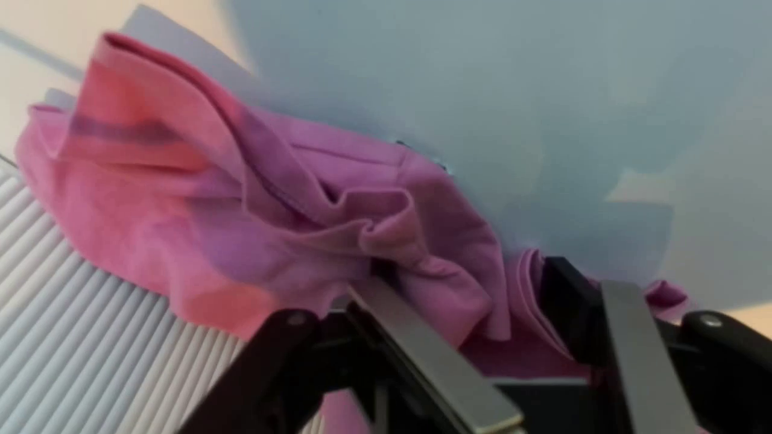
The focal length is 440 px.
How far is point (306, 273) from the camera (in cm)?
15.7
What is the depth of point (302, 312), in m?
0.113
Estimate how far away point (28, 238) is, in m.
0.188
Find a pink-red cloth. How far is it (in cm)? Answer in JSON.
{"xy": [274, 208], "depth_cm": 14.4}
